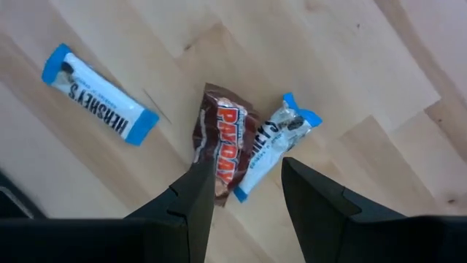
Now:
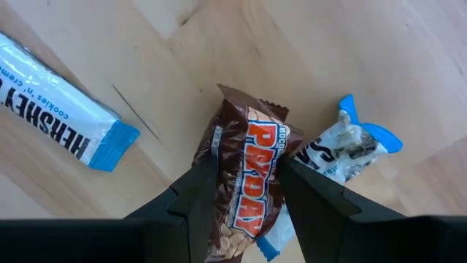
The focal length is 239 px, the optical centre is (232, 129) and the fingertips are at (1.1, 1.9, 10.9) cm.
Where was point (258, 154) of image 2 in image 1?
[225, 127]
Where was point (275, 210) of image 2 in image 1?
[243, 168]
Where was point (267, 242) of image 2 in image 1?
[239, 188]
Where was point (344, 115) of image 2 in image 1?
[284, 102]
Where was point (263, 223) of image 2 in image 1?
[234, 175]
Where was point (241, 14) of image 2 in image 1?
[222, 43]
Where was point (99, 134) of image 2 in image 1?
[134, 118]
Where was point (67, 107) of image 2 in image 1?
[115, 101]
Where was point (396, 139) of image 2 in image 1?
[318, 118]
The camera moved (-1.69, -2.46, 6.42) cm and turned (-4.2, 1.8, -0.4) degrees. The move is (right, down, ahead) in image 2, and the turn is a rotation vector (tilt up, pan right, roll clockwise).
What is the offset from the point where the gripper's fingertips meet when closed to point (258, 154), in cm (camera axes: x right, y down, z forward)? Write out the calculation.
Match in image 1: (225, 127)
Lens distortion: small
Without the rotation = (225, 127) rotated by (4.2, -1.8, 0.4) degrees = (218, 109)
Parallax in y = 109 - 154 = -45 px
Pixels from centre = 109 - 129 = -20 px
Depth = (focal length · move down - pixels from centre · move ahead) / parallax = (239 · (-2.46) - (-20) · 6.42) / (-45) = (-587.94 - (-128.4)) / (-45) = -459.54 / (-45) = 10.2 cm
Right of the camera = (x - centre x) · depth / focal length = (258 - 232) · 10.2 / 239 = 1.1 cm
Down from the camera = (y - centre y) · depth / focal length = (154 - 129) · 10.2 / 239 = 1.1 cm
From the fingertips = (right, down, depth) - fingertips = (1.1, 1.1, 10.2) - (1.1, 1.9, 10.9) = (0.0, -0.8, -0.7) cm
Is that point where the fingertips would close? yes
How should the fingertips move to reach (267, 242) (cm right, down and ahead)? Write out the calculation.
Match in image 1: (239, 188)
Lens distortion: small
Without the rotation = (239, 188) rotated by (4.2, -1.8, 0.4) degrees = (231, 170)
Parallax in y = 170 - 242 = -72 px
Pixels from centre = 170 - 129 = 41 px
Depth = (focal length · move down - pixels from centre · move ahead) / parallax = (239 · (-2.46) - 41 · 6.42) / (-72) = (-587.94 - 263.22) / (-72) = -851.16 / (-72) = 11.8 cm
Right of the camera = (x - centre x) · depth / focal length = (267 - 232) · 11.8 / 239 = 1.7 cm
Down from the camera = (y - centre y) · depth / focal length = (242 - 129) · 11.8 / 239 = 5.6 cm
From the fingertips = (right, down, depth) - fingertips = (1.7, 5.6, 11.8) - (1.1, 1.9, 10.9) = (0.6, 3.7, 0.9) cm
Is that point where the fingertips would close? no
